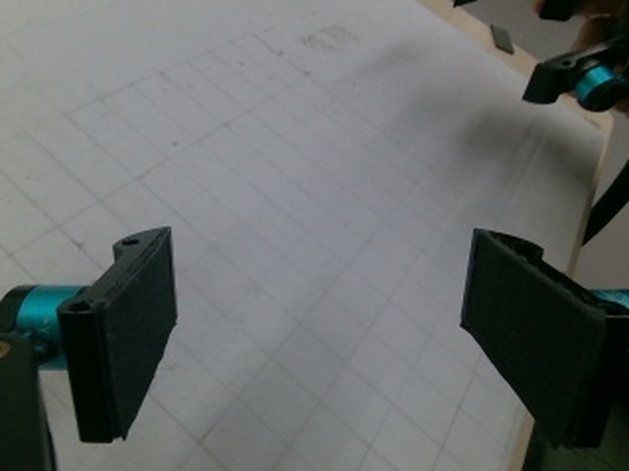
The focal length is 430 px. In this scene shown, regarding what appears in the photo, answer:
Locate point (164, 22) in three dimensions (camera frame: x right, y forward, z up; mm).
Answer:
(-91, 250, 129)

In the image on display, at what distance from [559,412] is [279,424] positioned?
10.1cm

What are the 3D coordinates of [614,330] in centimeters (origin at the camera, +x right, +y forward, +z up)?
(4.4, 6.7, -1.4)

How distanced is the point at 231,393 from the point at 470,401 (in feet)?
0.34

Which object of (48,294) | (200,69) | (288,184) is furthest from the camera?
(200,69)

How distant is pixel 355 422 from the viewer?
16.3 cm

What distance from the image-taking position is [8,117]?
176mm

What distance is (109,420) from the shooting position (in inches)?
2.67

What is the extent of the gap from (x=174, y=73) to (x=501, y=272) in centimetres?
20.4

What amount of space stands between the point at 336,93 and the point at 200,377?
19.5 centimetres

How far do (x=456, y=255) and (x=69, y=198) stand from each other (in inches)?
7.42

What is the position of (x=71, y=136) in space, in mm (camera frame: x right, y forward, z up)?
(-109, 183, 44)

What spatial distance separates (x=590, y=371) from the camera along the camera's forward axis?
69mm

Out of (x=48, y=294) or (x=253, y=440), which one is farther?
(x=253, y=440)

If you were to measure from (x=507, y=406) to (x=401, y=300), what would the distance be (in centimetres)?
6.3

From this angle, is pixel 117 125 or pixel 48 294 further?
pixel 117 125

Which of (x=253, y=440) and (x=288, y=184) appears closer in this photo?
(x=253, y=440)

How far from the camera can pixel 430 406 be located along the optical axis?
0.18m

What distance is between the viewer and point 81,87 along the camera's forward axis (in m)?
0.20

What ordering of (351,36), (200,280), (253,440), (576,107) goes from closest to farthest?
(253,440) < (200,280) < (351,36) < (576,107)

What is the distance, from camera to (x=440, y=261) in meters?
0.23

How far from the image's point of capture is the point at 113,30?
0.755ft

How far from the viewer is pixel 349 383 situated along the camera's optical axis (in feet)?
0.56
